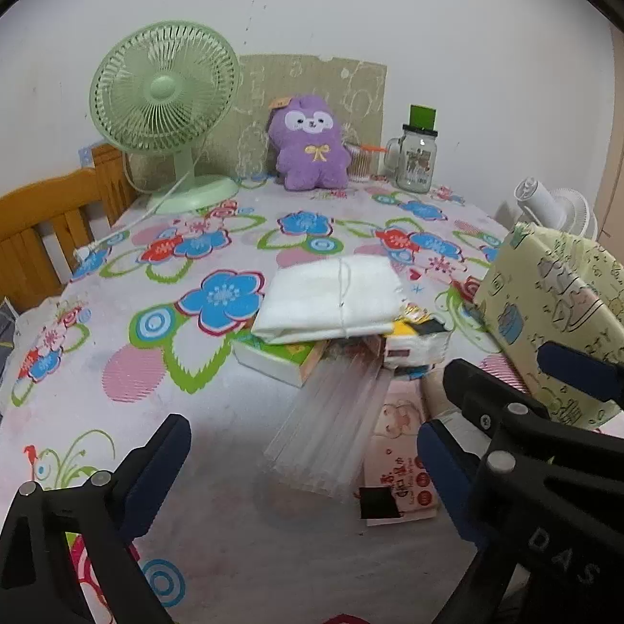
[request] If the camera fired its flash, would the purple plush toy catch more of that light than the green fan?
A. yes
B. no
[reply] B
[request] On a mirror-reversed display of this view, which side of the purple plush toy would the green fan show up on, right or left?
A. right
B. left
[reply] A
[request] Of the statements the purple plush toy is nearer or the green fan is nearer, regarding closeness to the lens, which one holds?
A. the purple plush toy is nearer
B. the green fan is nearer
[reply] B
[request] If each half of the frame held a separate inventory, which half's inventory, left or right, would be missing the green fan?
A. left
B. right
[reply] B
